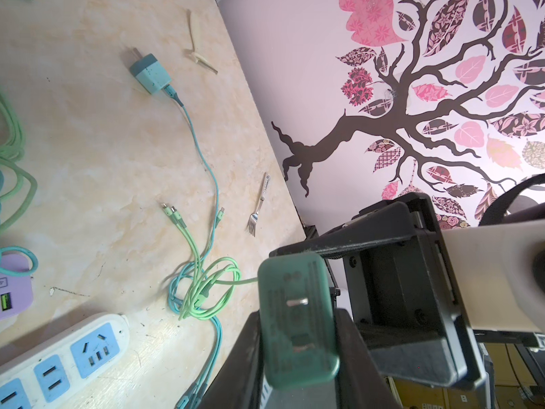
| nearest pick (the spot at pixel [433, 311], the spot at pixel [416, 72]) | The spot at pixel [433, 311] |
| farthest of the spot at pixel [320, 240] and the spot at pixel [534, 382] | The spot at pixel [534, 382] |
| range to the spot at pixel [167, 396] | 13.0 inches |
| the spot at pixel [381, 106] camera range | 22.2 inches |
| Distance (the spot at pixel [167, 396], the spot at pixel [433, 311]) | 14.2 inches |
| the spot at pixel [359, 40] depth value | 21.2 inches |
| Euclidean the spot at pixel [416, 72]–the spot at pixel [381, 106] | 4.0 inches |
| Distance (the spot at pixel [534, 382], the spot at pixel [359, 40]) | 32.9 inches |
